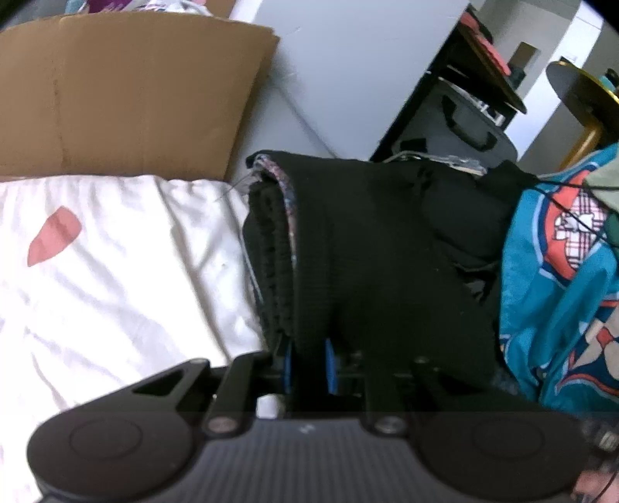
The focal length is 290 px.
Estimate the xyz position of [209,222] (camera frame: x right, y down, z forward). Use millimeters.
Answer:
(-99, -40, 268)

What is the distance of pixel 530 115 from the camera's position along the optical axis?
3.925 ft

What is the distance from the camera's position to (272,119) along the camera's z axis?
30.7cm

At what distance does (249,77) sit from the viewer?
0.227m

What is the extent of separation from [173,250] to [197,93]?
15.5 cm

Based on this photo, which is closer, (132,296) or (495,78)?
(132,296)

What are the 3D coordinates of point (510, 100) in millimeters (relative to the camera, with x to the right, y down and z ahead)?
(460, -371, 438)

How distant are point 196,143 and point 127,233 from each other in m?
0.127

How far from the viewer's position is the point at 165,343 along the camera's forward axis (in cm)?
19.1

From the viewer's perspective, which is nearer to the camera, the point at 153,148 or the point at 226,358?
the point at 226,358

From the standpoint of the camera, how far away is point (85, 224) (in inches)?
8.38

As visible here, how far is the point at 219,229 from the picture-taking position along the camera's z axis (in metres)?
0.268

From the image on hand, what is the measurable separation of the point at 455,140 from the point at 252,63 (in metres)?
0.485

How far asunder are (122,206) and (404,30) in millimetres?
378

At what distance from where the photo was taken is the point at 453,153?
0.526 metres

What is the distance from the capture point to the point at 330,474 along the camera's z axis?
0.041 metres

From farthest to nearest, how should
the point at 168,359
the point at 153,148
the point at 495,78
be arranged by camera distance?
the point at 495,78, the point at 153,148, the point at 168,359
